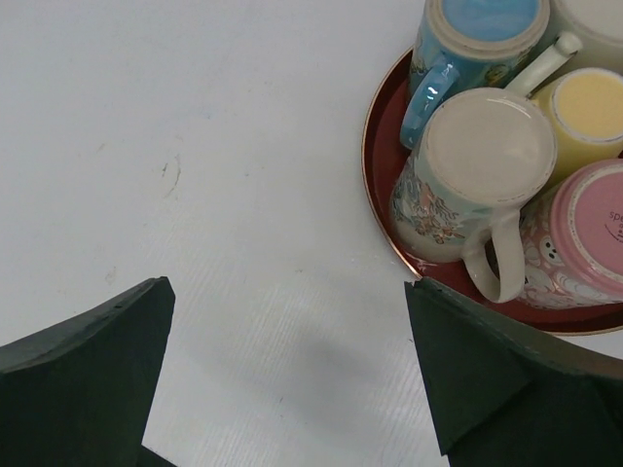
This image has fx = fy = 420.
Comparing the pink mug at (613, 226) with the yellow mug at (587, 101), the object closer to the gripper's fingertips is the pink mug.
Vertical direction in the photo, the tray at (593, 320) to the yellow mug at (587, 101): up.
To line the white mug at (613, 34) up with the gripper, the robot's other arm would have to move it in this image to the left.
